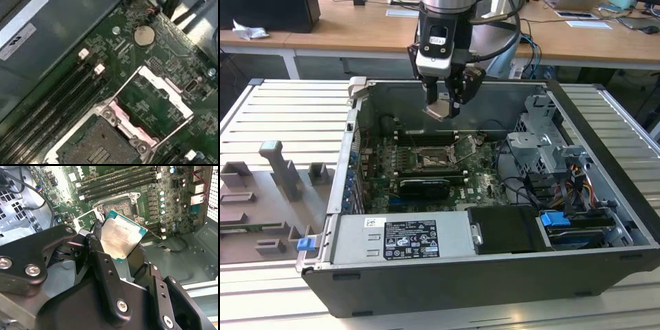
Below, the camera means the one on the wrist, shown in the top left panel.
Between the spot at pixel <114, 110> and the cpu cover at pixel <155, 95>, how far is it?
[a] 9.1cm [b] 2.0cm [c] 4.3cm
c
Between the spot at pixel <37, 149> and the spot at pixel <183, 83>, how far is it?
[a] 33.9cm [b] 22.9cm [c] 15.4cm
c
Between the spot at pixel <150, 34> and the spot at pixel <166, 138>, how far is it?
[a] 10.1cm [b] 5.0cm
a
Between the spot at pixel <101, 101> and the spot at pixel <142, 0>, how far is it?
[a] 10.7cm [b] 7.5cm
a
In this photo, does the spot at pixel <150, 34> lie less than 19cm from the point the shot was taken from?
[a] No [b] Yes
a
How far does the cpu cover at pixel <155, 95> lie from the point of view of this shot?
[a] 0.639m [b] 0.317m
b
